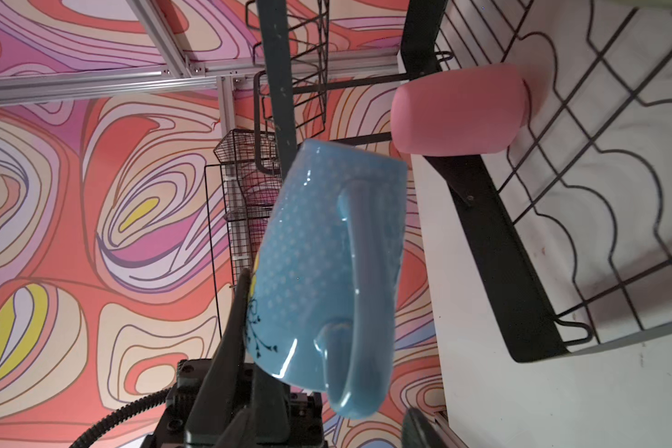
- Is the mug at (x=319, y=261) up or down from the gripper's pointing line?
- up
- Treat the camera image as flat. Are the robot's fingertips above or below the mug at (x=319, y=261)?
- below
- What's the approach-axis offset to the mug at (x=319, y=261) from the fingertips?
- 0.052 m
